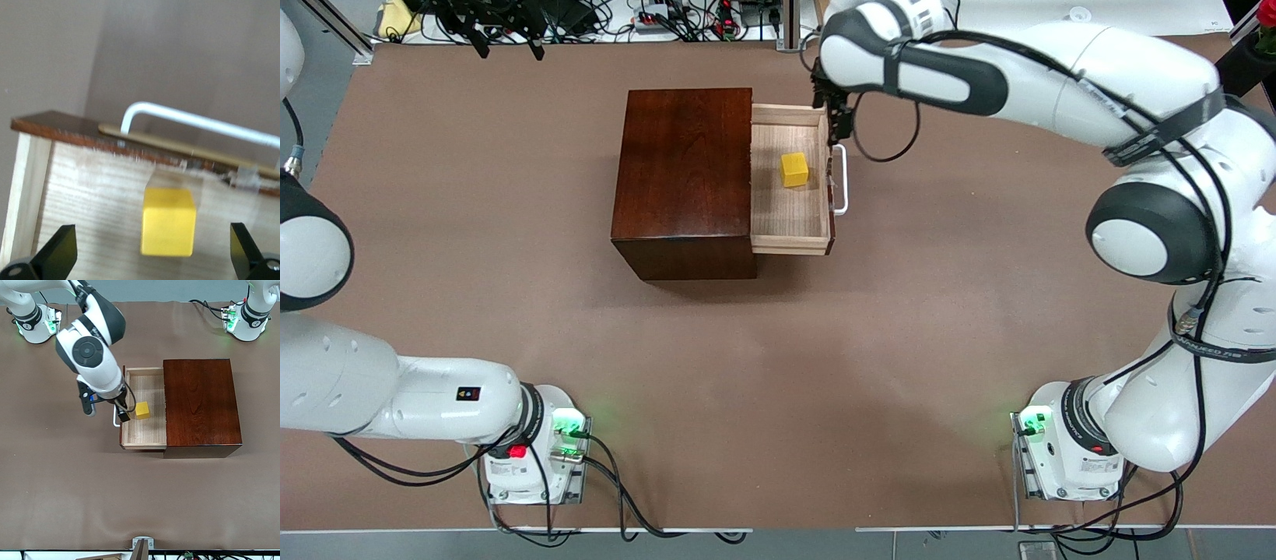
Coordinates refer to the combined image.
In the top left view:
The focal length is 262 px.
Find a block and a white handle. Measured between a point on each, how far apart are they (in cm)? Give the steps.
Block: at (169, 222), depth: about 23.5 cm
White handle: at (207, 125), depth: about 23.8 cm
Gap across the image: about 9.4 cm
Depth gap = 23.8 - 23.5 = 0.3 cm
Distance = sqrt(gap across the image^2 + depth gap^2) = sqrt(9.4^2 + 0.3^2) = 9.4 cm
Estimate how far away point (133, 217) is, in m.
0.288
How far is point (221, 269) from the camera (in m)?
0.307
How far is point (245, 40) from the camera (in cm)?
35.9
